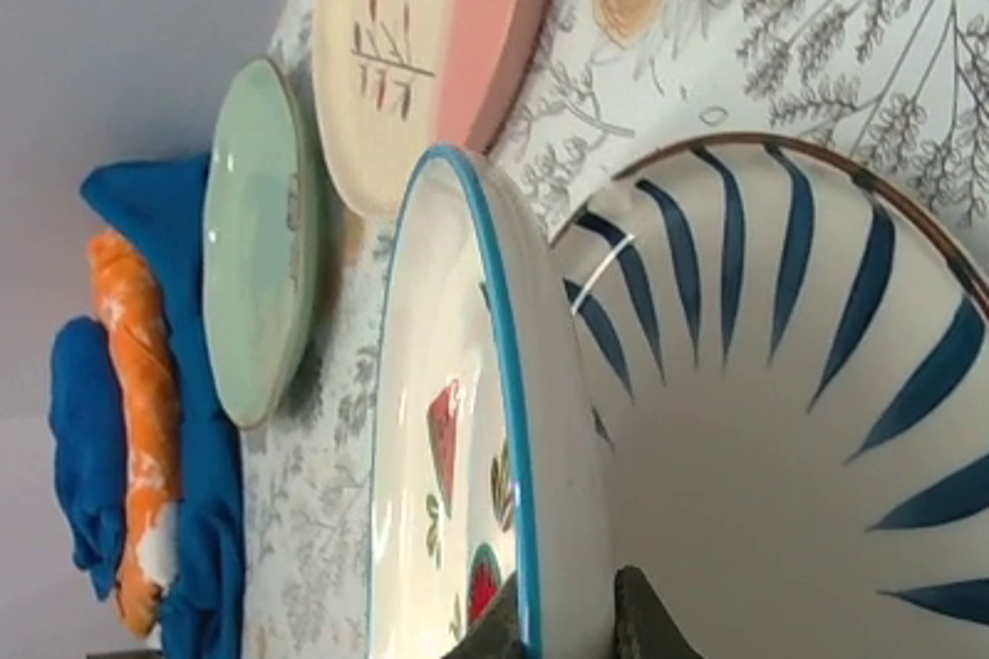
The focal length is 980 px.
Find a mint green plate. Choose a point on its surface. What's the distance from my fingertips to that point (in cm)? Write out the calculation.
Where the fingertips would meet: at (576, 584), depth ~ 14.9 cm
Mint green plate: at (263, 199), depth ~ 54.3 cm
Ahead = object depth - fingertip depth = 54.3 - 14.9 = 39.4 cm
Right of the fingertips ~ -17.9 cm
Down from the fingertips ~ -16.5 cm
Total distance = sqrt(ahead**2 + right**2 + down**2) = sqrt(39.4**2 + (-17.9)**2 + (-16.5)**2) = 46.3 cm
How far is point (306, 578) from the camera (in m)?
0.519
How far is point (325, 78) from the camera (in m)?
0.452
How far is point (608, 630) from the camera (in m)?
0.112
